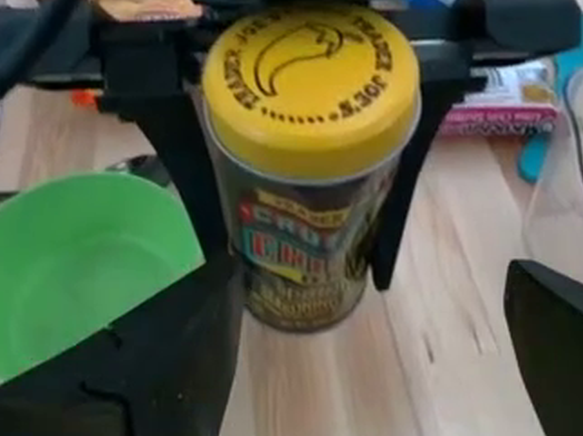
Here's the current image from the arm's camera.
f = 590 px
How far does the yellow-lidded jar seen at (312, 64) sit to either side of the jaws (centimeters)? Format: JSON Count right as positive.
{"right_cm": -1.3}
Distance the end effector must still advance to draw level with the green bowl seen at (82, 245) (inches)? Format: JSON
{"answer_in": 8.1}
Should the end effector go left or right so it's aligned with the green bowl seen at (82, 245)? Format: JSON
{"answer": "left"}
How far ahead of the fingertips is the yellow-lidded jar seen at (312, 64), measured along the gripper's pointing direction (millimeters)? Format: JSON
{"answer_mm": 37}
